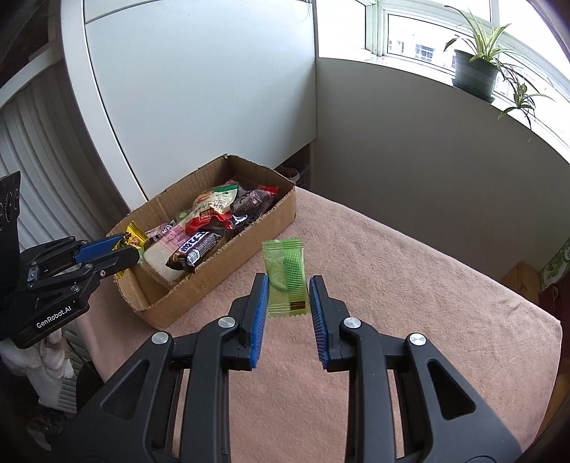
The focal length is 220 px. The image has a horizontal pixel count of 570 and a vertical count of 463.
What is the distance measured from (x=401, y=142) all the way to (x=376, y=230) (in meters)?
0.457

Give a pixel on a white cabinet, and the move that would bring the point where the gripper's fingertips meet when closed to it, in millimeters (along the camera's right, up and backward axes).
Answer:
(200, 78), offset (-166, 317, -201)

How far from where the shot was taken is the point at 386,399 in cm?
4.0

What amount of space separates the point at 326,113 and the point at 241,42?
0.416 m

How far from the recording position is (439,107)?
43.9 cm

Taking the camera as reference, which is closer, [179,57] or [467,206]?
[179,57]

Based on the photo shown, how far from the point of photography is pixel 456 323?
19.3 cm

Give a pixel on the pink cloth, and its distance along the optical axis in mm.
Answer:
[409, 303], 224 mm

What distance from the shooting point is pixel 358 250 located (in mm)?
285

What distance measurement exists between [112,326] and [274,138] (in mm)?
589

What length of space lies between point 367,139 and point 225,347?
739 mm

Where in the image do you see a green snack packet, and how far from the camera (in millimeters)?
[285, 278], 121 millimeters

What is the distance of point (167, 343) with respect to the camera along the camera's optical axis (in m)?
0.062

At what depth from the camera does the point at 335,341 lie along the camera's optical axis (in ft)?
0.237

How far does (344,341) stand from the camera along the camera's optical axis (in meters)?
0.073

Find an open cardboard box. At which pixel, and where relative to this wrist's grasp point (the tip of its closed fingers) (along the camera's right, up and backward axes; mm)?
(246, 245), offset (-48, 12, -126)

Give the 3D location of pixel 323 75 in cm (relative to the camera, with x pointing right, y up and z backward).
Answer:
(12.4, 49.2, -59.7)

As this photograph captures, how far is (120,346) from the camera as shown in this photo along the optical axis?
19.3 cm

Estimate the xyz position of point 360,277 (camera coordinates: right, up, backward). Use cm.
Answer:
(9.2, -6.6, -25.6)

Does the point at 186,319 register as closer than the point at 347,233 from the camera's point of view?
Yes

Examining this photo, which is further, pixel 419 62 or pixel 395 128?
pixel 419 62
